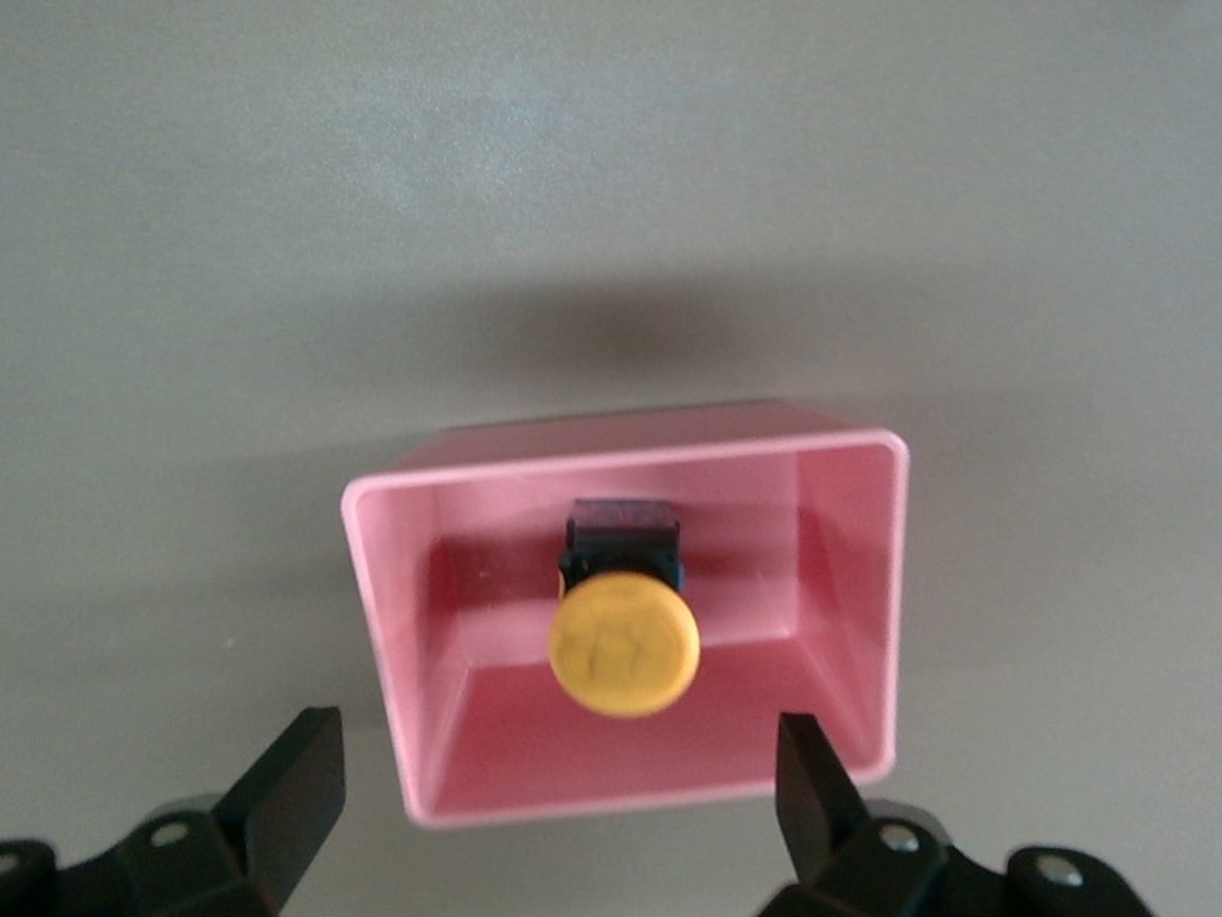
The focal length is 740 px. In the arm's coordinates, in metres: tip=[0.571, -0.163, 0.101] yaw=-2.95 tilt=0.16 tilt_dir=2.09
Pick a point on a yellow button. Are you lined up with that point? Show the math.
Yellow button: pixel (625, 646)
Where the gripper would land: (567, 666)
Error right in the picture ≈ 0.015 m
Error up in the picture ≈ 0.005 m
Picture right, in the arm's axes = (cos(yaw), sin(yaw)) = (cos(-2.95), sin(-2.95)) = (-0.982, -0.190)
Picture up, in the arm's axes = (-sin(yaw), cos(yaw)) = (0.190, -0.982)
Move = error right × picture right + error up × picture up = 0.015 × (-0.982, -0.190) + 0.005 × (0.190, -0.982) = (-0.014, -0.008) m
Goal = tip + move = (0.571, -0.163) + (-0.014, -0.008) = (0.557, -0.171) m
Distance to move = √((-0.014)² + (-0.008)²) = 0.016 m
Lined up (within 0.02 m)? 0.016 < 0.02, so yes
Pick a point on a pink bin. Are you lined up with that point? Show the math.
Pink bin: pixel (631, 446)
Where the gripper would land: (567, 666)
Error right in the picture ≈ 0.019 m
Error up in the picture ≈ 0.052 m
Picture right, in the arm's axes = (cos(yaw), sin(yaw)) = (cos(-2.95), sin(-2.95)) = (-0.982, -0.190)
Picture up, in the arm's axes = (-sin(yaw), cos(yaw)) = (0.190, -0.982)
Move = error right × picture right + error up × picture up = 0.019 × (-0.982, -0.190) + 0.052 × (0.190, -0.982) = (-0.009, -0.055) m
Goal = tip + move = (0.571, -0.163) + (-0.009, -0.055) = (0.562, -0.218) m
Distance to move = √((-0.009)² + (-0.055)²) = 0.056 m
Lined up (within 0.02 m)? 0.056 ≥ 0.02, so no
